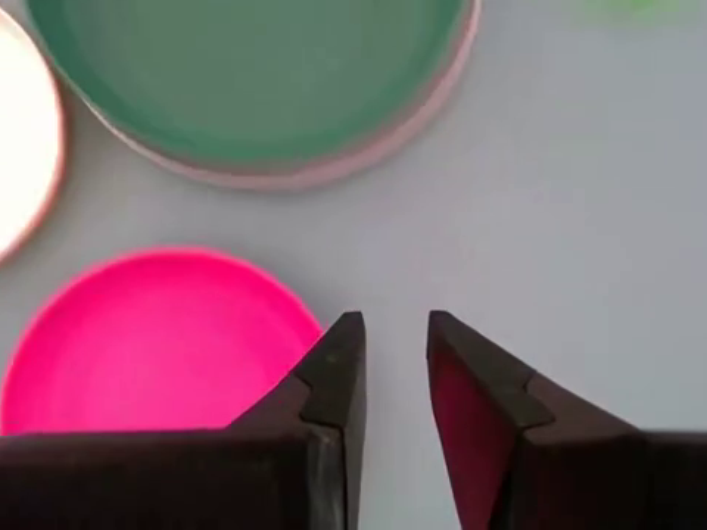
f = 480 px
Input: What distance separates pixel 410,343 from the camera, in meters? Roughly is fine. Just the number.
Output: 0.29
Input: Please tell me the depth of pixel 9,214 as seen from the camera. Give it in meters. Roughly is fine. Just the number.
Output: 0.28
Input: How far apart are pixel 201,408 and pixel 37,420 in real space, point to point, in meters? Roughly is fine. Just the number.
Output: 0.09
